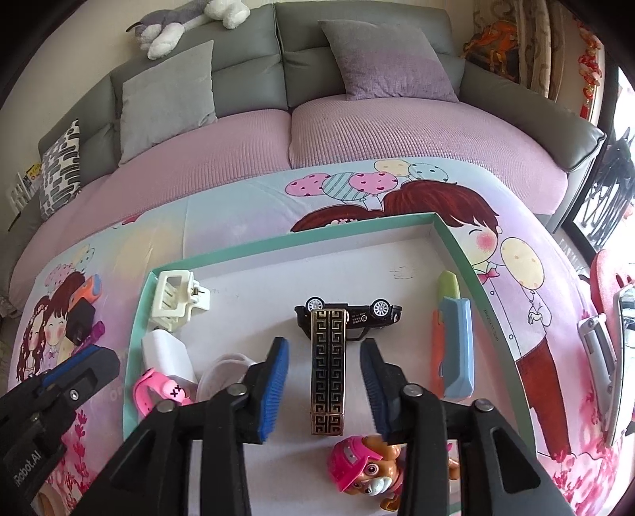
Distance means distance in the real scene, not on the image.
How much is the distance from the point at [174, 324] to the point at [158, 190]? -> About 36.3 centimeters.
Tell me the distance from the camera to the point at [301, 239]. -> Roughly 21.1 centimeters from the viewpoint.
Which is closer to the camera if you compare the point at [450, 213] and the point at [270, 153]? -> The point at [450, 213] sits closer.
For this image, is the camera closer to the point at [174, 324] or not, when compared with the point at [158, 190]? -> yep
